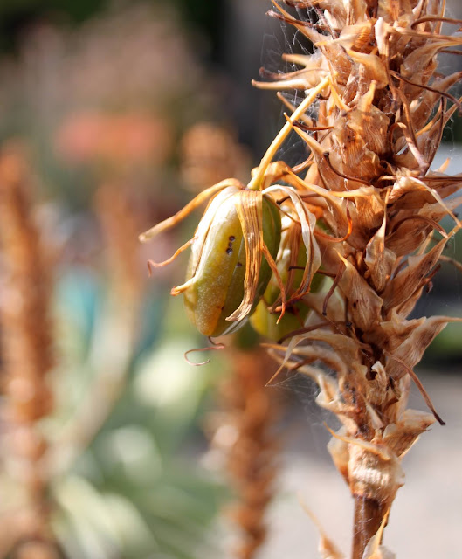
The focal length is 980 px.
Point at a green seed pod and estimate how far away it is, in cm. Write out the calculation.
Position in the image: (230, 260)
Endpoints: (207, 334), (252, 190)
Size in the image = √((252 - 207)² + (334 - 190)²) = 151 px
Actual size ≈ 2.3 cm
Depth = focal length · actual size / size in the image = 980 · 2.3 / 151 = 14.9 cm
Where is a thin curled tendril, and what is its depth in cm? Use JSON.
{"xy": [200, 349], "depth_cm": 15.5}
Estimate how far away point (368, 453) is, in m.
0.147
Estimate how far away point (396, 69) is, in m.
0.143
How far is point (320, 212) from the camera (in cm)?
15.1
